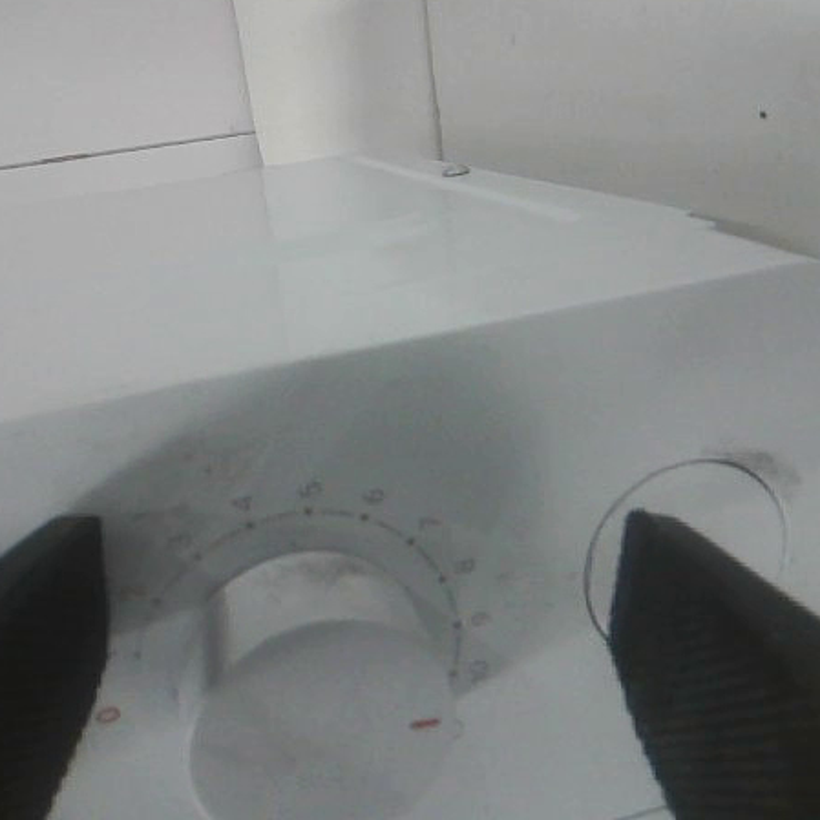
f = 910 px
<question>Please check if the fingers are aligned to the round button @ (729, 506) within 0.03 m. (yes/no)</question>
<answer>No.</answer>
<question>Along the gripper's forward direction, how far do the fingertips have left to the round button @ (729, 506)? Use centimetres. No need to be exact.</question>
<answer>2</answer>
